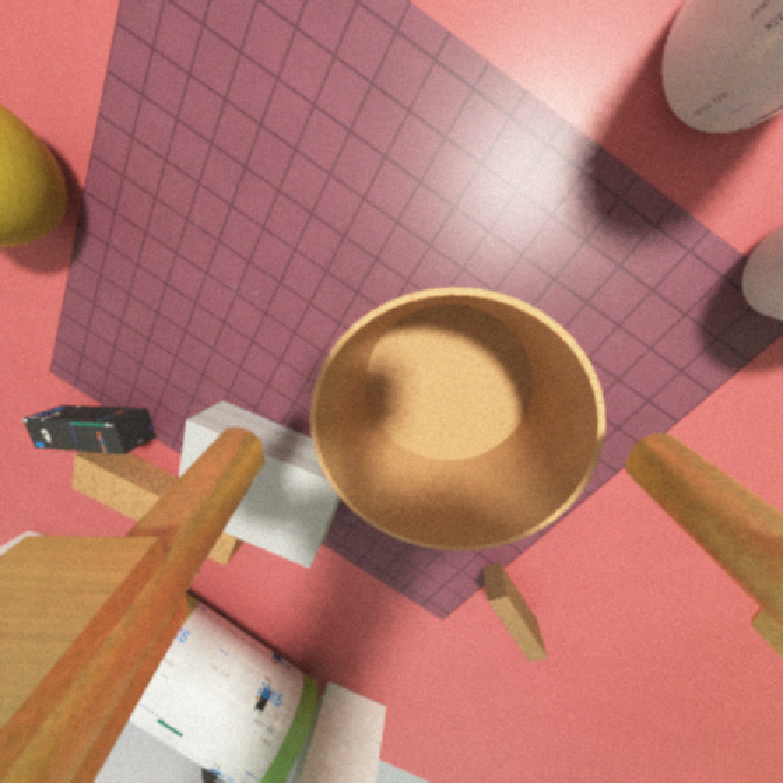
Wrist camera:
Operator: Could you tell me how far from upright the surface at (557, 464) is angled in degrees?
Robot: 3
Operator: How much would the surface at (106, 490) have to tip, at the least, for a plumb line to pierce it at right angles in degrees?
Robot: 0
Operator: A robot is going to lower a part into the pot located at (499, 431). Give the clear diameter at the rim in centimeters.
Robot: 10
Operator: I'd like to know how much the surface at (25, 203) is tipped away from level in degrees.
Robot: 90
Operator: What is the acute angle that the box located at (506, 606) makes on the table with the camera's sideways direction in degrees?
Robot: 57
